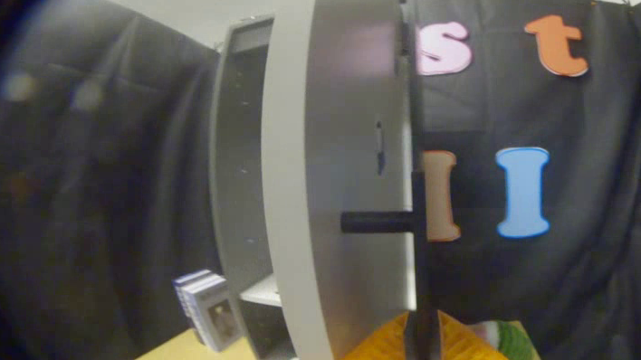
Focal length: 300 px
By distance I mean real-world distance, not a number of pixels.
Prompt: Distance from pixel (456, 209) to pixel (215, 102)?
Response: Around 71.6 centimeters

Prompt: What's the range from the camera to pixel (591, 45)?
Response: Around 54.8 centimeters

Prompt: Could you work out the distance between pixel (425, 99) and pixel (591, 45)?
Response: Around 61.4 centimeters

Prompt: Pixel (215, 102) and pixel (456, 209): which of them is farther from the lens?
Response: Pixel (456, 209)

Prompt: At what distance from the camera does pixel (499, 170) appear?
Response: Around 73.5 centimeters

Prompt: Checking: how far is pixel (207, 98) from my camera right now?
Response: Around 116.4 centimeters

